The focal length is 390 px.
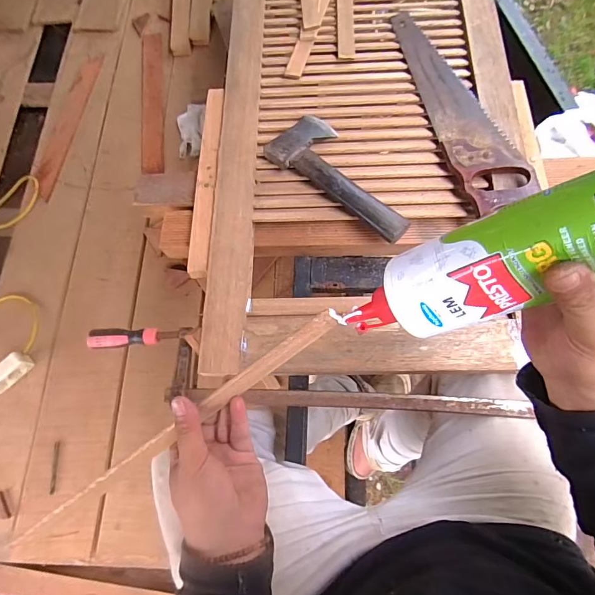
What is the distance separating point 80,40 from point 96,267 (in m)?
0.891

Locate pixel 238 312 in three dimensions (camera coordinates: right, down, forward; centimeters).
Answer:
(-8.3, 2.1, 56.2)

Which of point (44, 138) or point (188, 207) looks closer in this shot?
point (188, 207)

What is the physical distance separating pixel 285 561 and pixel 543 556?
0.859 feet

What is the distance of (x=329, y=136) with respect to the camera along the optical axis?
2.124ft

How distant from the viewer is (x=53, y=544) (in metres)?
0.919

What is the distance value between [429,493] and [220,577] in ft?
0.914

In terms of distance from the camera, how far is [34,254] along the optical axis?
3.804 ft

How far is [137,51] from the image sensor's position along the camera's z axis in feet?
4.437

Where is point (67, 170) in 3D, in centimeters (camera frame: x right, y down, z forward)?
(-70.7, -39.2, 123.3)

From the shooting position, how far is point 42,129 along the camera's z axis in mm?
1300

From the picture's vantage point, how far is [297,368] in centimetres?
53.5

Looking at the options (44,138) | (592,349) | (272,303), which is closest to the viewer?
(592,349)

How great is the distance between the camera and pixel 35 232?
3.884 feet

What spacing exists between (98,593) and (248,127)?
1.160m

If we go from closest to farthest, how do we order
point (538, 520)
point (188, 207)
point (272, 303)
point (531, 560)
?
point (531, 560) < point (538, 520) < point (272, 303) < point (188, 207)

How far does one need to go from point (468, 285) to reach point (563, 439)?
0.177 metres

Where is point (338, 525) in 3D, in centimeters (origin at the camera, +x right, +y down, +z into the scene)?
(5.0, 26.8, 45.4)

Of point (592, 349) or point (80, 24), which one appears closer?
point (592, 349)

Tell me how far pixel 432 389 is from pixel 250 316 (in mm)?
328

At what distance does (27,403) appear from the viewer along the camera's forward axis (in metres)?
1.013

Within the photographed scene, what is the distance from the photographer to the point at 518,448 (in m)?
0.468

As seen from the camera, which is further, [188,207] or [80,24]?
[80,24]
